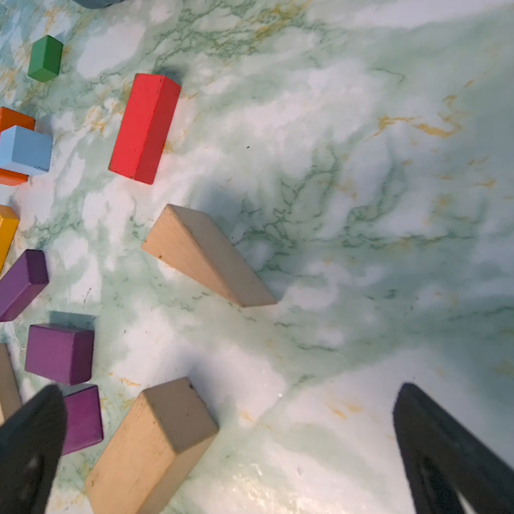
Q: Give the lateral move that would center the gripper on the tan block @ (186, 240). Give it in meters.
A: 0.015 to the left
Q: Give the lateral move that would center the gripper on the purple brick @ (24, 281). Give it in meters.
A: 0.151 to the left
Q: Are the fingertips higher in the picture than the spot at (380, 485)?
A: yes
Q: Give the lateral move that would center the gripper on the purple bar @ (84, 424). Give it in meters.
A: 0.081 to the left
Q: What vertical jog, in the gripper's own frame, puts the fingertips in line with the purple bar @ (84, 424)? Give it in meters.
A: 0.108 down
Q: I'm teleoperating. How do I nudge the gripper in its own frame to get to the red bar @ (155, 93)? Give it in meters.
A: 0.039 to the left, then 0.056 up, then 0.143 forward
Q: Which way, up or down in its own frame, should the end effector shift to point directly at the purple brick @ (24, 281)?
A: down
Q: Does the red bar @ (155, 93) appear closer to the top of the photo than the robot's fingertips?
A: yes
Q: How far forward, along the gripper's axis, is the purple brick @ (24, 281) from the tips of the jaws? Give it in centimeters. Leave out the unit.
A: 14.4
